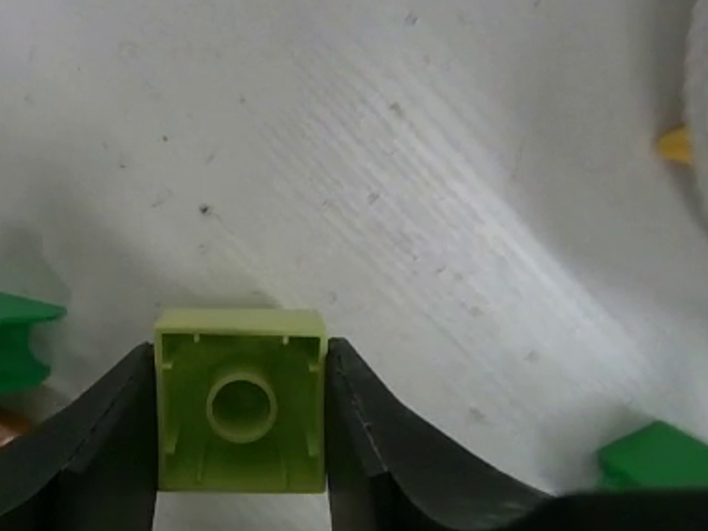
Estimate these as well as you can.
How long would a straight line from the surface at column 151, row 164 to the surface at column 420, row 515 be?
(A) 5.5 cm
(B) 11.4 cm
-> B
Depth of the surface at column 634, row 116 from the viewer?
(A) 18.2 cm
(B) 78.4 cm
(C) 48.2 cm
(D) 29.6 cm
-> A
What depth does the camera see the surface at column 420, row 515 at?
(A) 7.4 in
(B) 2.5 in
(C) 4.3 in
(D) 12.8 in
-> B
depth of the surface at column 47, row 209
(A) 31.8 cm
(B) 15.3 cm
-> B
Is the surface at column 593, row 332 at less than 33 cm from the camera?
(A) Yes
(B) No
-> A
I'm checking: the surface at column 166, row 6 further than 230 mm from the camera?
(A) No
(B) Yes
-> A
